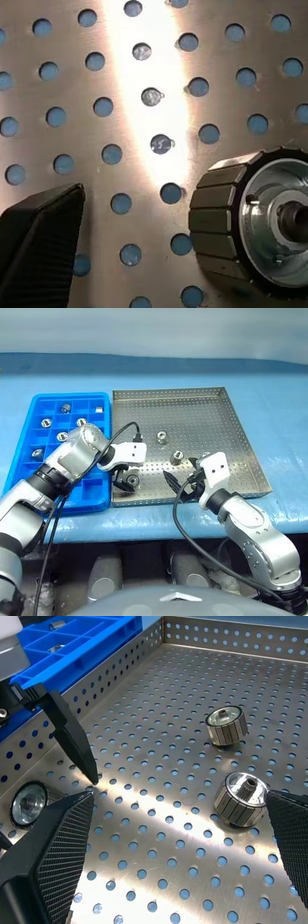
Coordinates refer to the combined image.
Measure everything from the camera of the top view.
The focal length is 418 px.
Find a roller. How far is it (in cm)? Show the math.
Pixel: (268, 221)
Edge pixels: (260, 292), (278, 148)
Span in the image = √((278 - 260)² + (292 - 148)²) = 145 px
Real span ≈ 3.1 cm
Depth = focal length × real span / span in the image = 418 × 3.1 / 145 = 8.9 cm
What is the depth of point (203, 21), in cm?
12.4
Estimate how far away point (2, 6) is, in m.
0.127
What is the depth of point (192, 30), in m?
0.124
